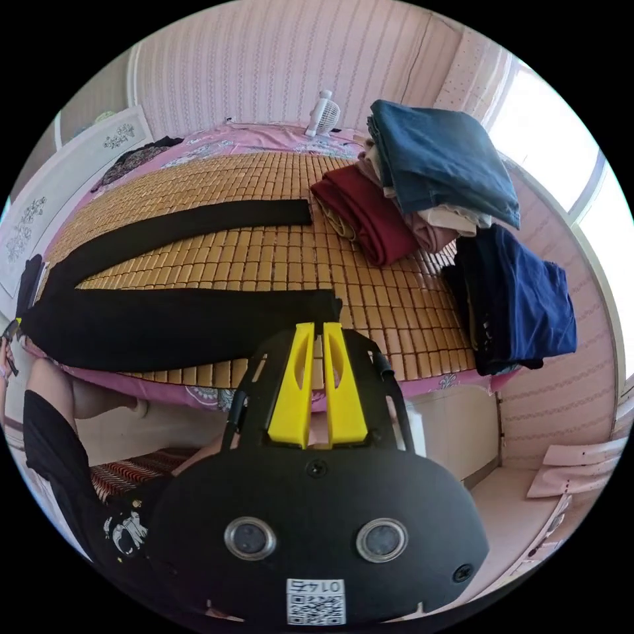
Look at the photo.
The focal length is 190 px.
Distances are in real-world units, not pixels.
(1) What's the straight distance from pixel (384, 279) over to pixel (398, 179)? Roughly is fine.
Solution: Roughly 19 centimetres.
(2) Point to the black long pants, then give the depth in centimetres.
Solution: (179, 323), 25 centimetres
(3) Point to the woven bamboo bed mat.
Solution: (264, 254)
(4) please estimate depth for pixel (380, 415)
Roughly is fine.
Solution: Pixel (380, 415) sits about 6 centimetres away.
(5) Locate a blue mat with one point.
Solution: No blue mat in view, so I can't say.
